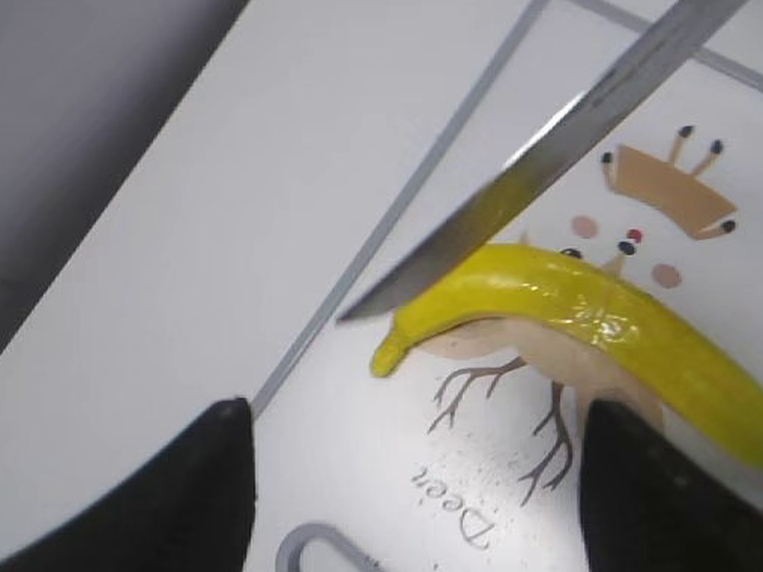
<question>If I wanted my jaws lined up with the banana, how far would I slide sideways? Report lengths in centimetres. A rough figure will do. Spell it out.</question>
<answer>right: six centimetres</answer>
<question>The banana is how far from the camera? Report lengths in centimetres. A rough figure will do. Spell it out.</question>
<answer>thirty-two centimetres</answer>
